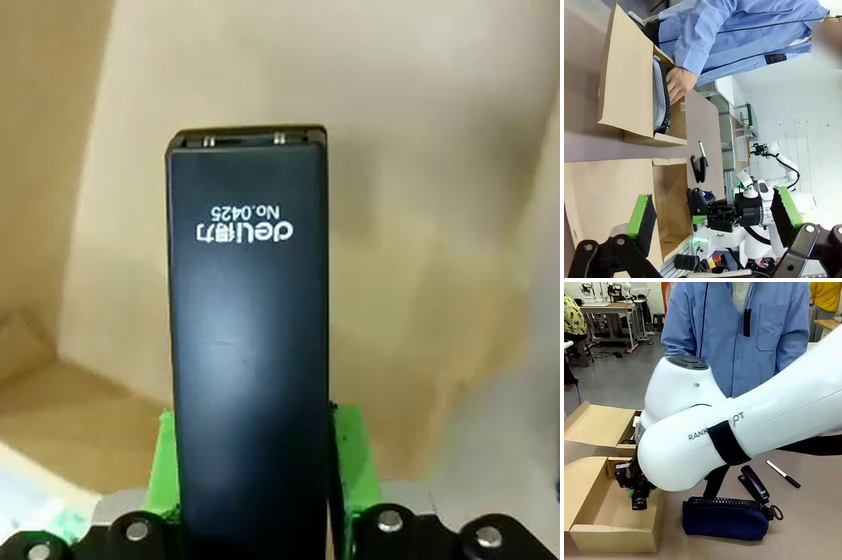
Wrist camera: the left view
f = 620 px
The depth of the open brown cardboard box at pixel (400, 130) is 23 centimetres.
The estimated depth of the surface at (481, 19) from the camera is 21 centimetres.
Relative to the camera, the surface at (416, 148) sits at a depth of 23 centimetres.
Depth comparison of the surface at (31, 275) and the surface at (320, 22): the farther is the surface at (31, 275).
